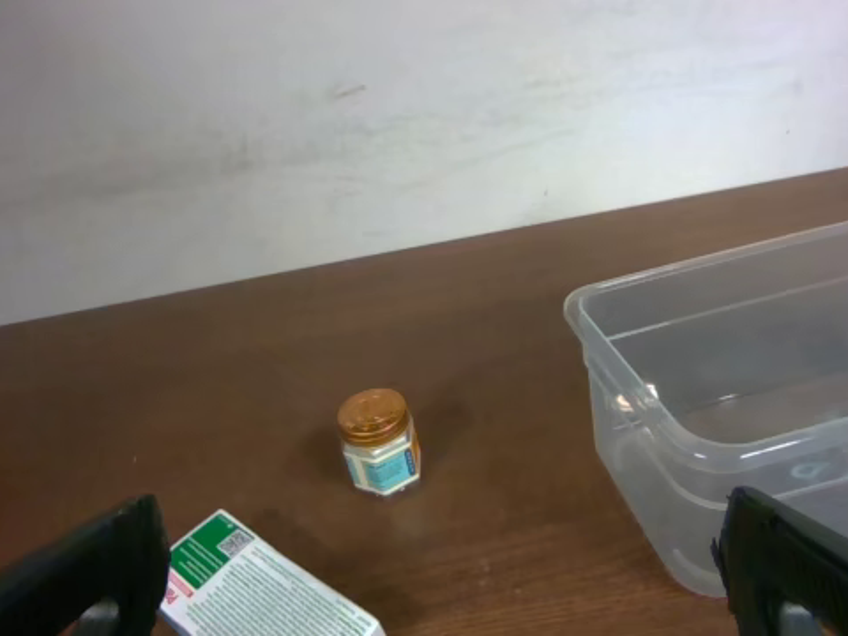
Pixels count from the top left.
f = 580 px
the container at (783, 380) distance from fingertips	0.33 m
fingertip-to-bottle at (373, 417) distance	0.22 m
